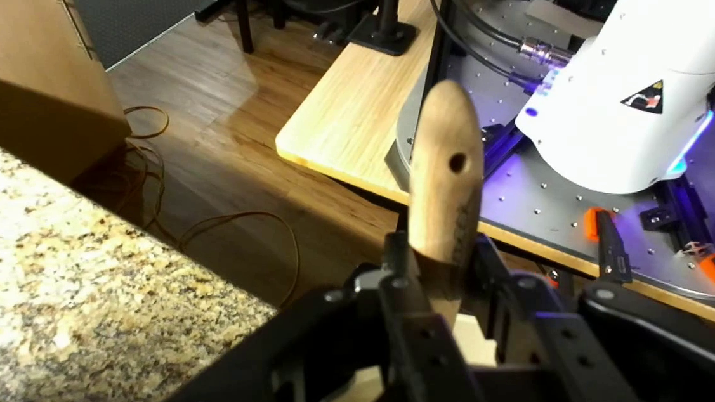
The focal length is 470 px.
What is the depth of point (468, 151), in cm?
13.8
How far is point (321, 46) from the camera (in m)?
2.121
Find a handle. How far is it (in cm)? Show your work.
Position in the image: (447, 145)
Edge pixels: (410, 200), (479, 207)
Size in pixels = √((479 - 410)² + (207 - 200)²) = 69 px
Real size ≈ 2.2 cm
Depth = focal length · real size / size in pixels = 470 · 2.2 / 69 = 15.0 cm
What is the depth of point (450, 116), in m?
0.137
